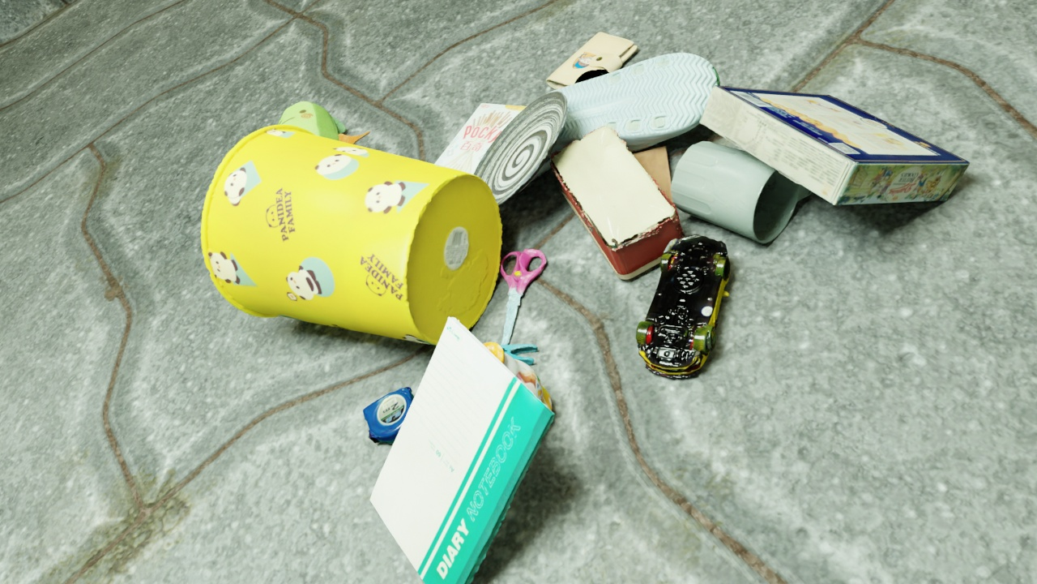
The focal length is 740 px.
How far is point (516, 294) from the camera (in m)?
0.822
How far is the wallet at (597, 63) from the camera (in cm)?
105.6
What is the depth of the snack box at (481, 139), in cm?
101.8
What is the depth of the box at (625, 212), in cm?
81.0
